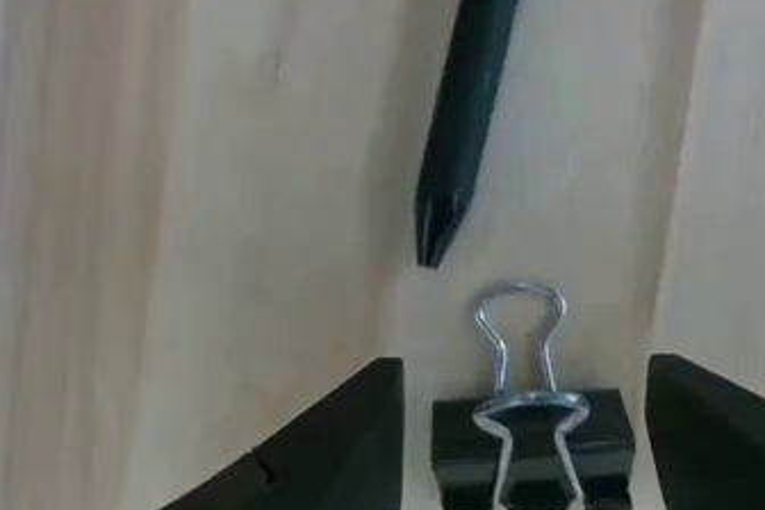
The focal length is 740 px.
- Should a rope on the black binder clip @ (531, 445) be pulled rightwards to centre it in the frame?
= no
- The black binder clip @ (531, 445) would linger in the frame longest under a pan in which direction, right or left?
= right
